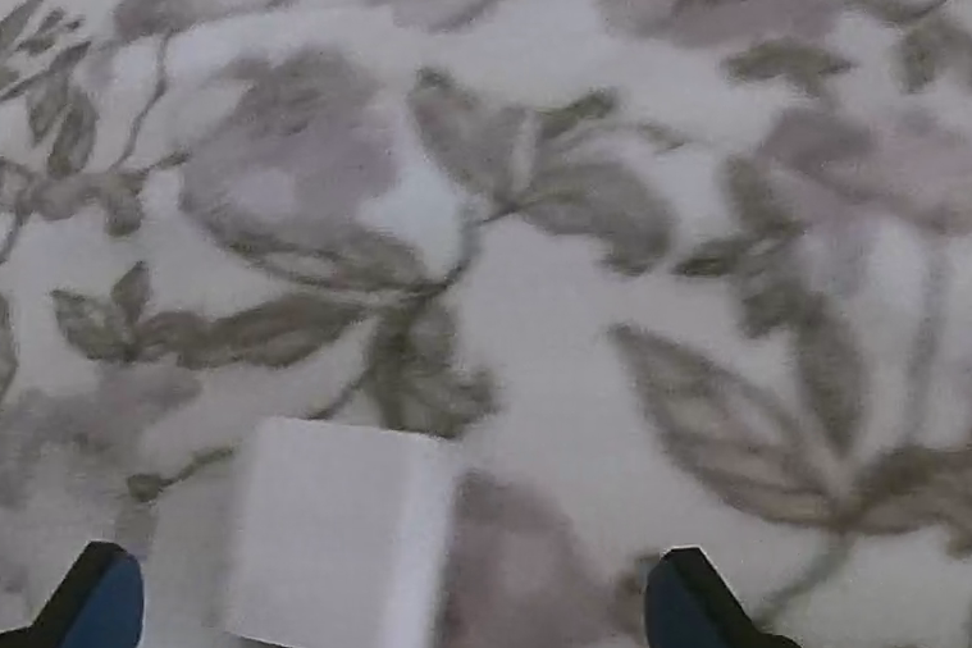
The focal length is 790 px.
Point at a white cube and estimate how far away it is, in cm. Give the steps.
Location: (341, 543)
Endpoints: (229, 524), (448, 559)
Size in the image = √((448 - 229)² + (559 - 524)²) = 222 px
True size ≈ 4.0 cm
Depth = focal length × true size / size in the image = 790 × 4.0 / 222 = 14.2 cm
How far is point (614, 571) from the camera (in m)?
0.146
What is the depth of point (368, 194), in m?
0.184
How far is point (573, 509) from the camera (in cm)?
15.2
